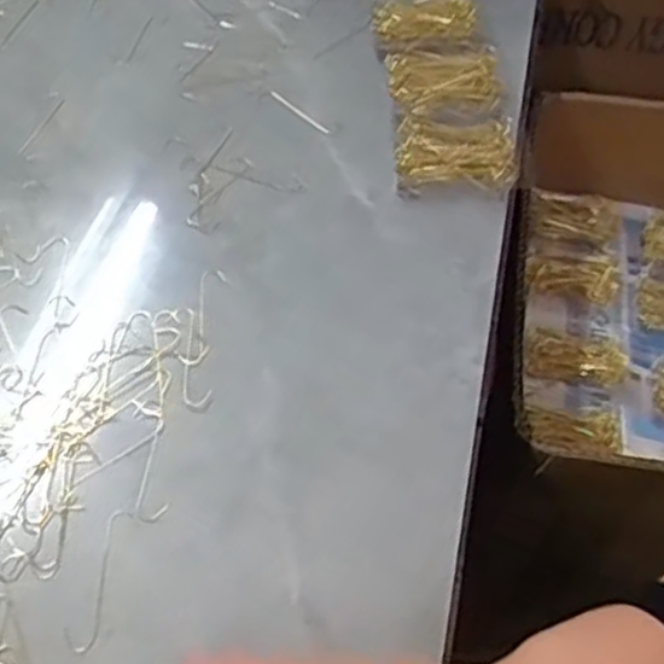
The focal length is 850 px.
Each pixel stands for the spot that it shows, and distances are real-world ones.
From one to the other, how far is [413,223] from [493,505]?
0.19 metres

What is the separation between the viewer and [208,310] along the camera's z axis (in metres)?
0.46

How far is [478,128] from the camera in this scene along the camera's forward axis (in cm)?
53.6

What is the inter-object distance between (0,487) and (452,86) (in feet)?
1.22

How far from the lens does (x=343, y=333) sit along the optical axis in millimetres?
462

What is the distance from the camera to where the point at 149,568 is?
380 mm

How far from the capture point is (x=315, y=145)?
549 millimetres

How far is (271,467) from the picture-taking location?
16.20 inches

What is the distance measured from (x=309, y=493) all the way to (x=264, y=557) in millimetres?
37

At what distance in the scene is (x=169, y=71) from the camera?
59.1 centimetres

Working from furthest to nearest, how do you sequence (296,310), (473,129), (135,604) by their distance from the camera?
1. (473,129)
2. (296,310)
3. (135,604)

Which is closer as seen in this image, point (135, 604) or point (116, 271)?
point (135, 604)

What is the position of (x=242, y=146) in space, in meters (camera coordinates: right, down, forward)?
(-0.058, -0.118, 0.537)

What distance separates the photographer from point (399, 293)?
0.48 metres

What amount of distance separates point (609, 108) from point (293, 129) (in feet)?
0.96

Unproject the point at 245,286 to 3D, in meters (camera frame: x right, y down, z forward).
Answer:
(-0.049, -0.026, 0.475)

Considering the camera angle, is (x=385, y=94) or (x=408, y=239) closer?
(x=408, y=239)

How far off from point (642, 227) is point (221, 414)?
478 millimetres

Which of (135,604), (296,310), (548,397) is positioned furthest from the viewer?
(548,397)

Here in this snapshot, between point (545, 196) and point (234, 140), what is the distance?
35.2 centimetres

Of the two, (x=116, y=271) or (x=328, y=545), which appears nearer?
(x=328, y=545)

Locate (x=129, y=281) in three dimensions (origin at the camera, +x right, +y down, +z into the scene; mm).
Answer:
(-113, -28, 470)

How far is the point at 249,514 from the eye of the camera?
0.40 m
